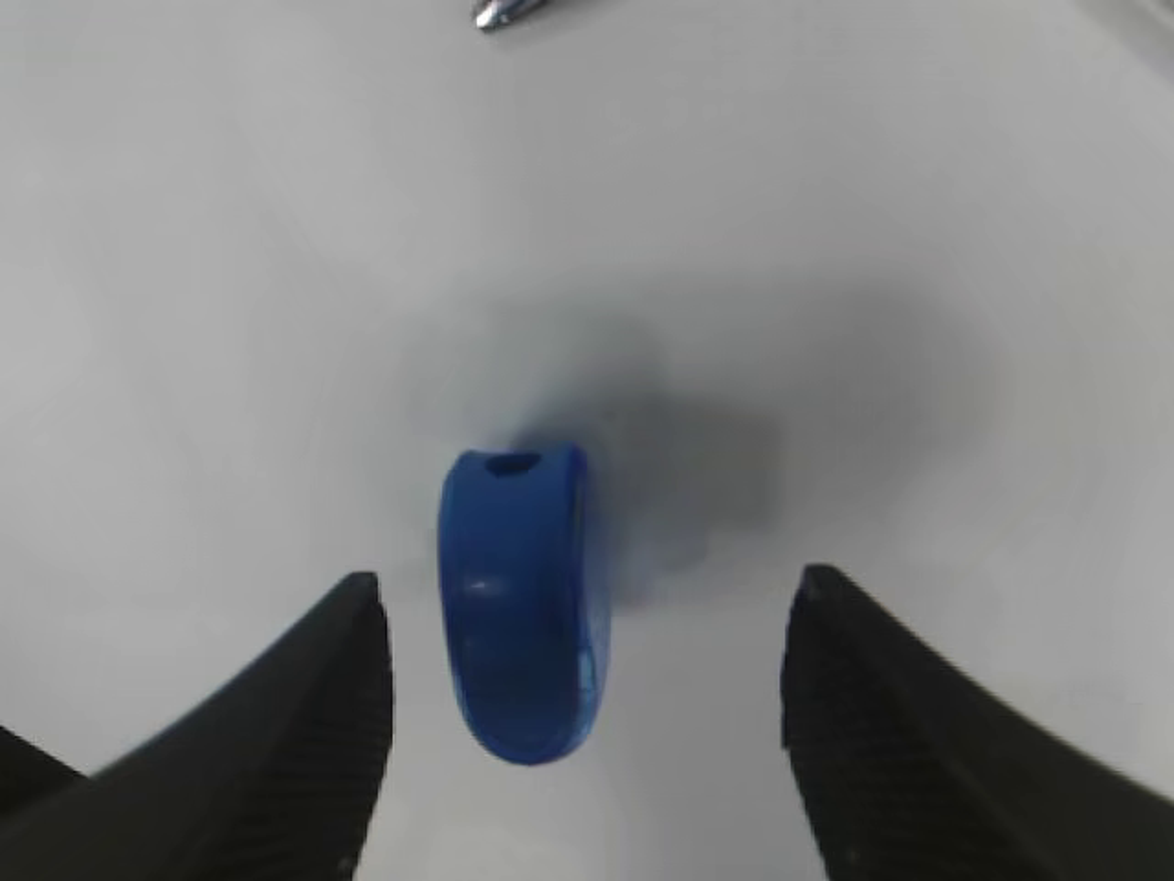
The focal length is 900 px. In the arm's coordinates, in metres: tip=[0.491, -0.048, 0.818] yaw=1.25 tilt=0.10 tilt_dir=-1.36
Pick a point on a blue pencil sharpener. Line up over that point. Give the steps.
Blue pencil sharpener: pixel (520, 599)
Going straight down, the gripper lands at: (582, 595)
Error right in the picture ~ -0.007 m
Error up in the picture ~ 0.003 m
Picture right, in the arm's axes = (cos(yaw), sin(yaw)) = (cos(1.25), sin(1.25)) = (0.315, 0.949)
Picture up, in the arm's axes = (-sin(yaw), cos(yaw)) = (-0.949, 0.315)
Move = error right * picture right + error up * picture up = -0.007 * (0.315, 0.949) + 0.003 * (-0.949, 0.315) = (-0.005, -0.006) m
Goal = tip + move = (0.491, -0.048) + (-0.005, -0.006) = (0.486, -0.054) m
Distance to move = sqrt((-0.005)**2 + (-0.006)**2) = 0.008 m
Lined up before the move (within 0.02 m)? 0.008 < 0.02, so yes
